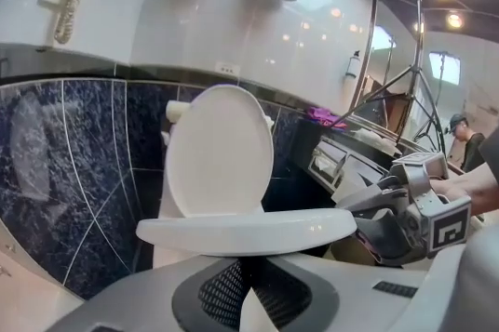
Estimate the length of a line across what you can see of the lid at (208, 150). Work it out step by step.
Physical size ≈ 33.8 cm
Opposite edges: (168, 152), (272, 147)
Apparent size = √((272 - 168)² + (152 - 147)²) = 104 px
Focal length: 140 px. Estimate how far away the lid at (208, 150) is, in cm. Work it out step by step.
Depth = focal length × physical size / apparent size = 140 × 33.8 / 104 = 45.5 cm
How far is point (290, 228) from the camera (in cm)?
8.6
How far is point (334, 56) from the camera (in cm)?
54.2
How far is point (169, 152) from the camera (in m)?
0.384
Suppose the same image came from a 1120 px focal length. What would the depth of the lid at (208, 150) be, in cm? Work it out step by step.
Depth = focal length × physical size / apparent size = 1120 × 33.8 / 104 = 364.0 cm
